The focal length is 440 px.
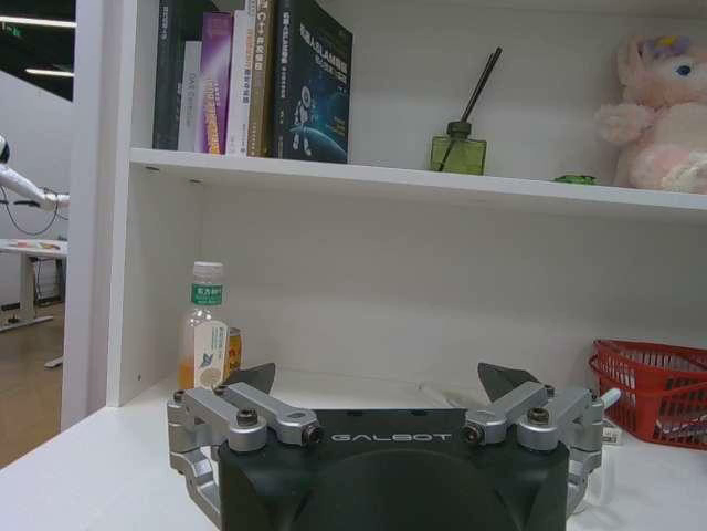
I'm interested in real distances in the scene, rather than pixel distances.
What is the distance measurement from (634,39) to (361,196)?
19.71 inches

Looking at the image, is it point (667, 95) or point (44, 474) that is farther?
point (667, 95)

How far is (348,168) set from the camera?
52.8cm

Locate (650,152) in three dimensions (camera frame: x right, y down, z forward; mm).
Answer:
(402, -166, 591)

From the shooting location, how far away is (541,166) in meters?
0.74

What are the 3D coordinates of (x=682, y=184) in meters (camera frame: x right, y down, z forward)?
(0.408, -0.111, 0.541)

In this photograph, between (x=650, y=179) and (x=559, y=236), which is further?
(x=559, y=236)

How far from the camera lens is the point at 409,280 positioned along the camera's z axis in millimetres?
770

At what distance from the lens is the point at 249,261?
78.4 cm

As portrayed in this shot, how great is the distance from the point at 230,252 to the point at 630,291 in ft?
2.32

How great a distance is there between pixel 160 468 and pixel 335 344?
392 millimetres

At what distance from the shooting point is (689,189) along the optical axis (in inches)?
21.30

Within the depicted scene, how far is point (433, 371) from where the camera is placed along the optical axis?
2.563 feet

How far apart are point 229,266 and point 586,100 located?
64.9cm

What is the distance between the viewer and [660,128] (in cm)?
62.9

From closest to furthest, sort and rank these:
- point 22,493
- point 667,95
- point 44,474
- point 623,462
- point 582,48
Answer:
1. point 22,493
2. point 44,474
3. point 623,462
4. point 667,95
5. point 582,48

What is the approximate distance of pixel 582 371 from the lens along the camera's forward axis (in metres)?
0.77

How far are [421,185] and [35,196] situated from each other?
234.4cm

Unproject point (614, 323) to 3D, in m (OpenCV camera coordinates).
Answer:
(0.452, 0.088, 0.758)

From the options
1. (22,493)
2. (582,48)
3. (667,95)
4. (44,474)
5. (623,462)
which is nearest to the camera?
(22,493)

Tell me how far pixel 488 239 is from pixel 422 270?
0.13 meters

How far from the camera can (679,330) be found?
754 mm

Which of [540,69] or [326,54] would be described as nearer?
[326,54]
